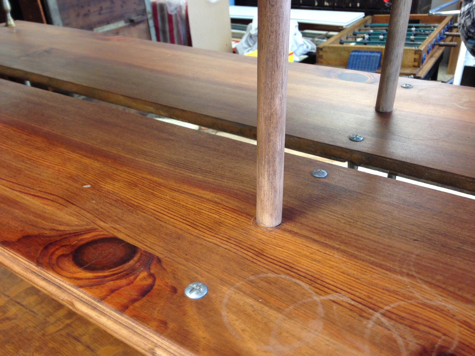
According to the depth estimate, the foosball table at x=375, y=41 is 354 cm from the camera.
